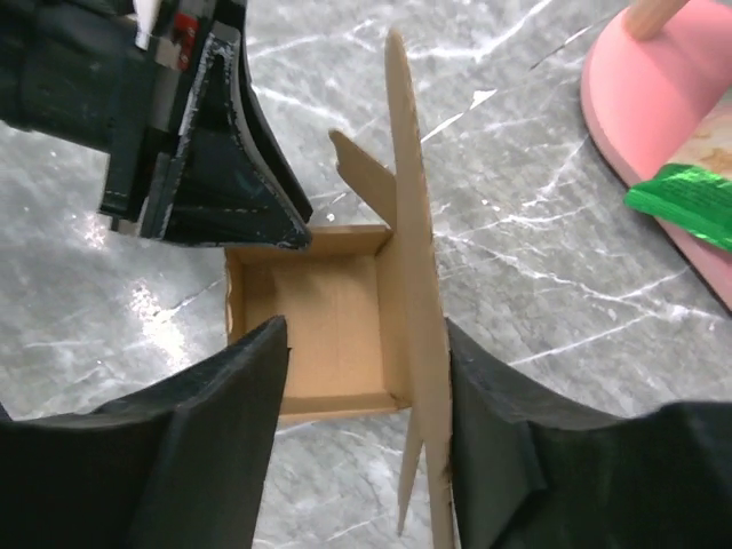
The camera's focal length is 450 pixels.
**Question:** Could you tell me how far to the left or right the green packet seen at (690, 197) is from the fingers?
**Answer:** Right 222 millimeters

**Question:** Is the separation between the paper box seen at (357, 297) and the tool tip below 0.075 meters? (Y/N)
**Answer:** N

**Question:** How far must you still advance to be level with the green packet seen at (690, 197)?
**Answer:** ~157 millimeters

